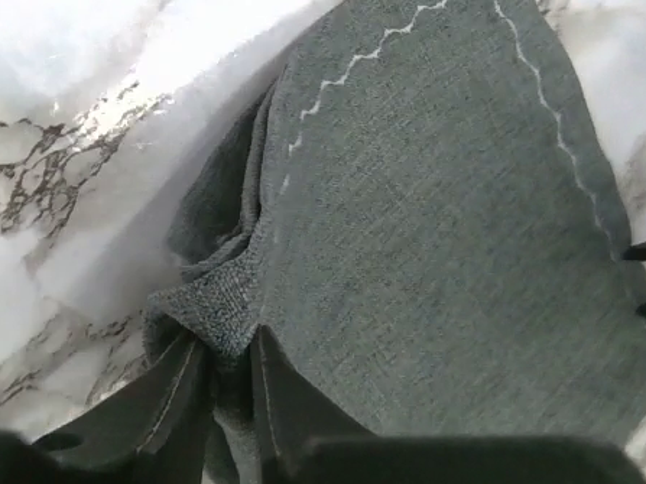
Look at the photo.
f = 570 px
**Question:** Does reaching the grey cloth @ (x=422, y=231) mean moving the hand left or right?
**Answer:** right

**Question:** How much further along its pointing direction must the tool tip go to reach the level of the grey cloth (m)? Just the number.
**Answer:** 0.082

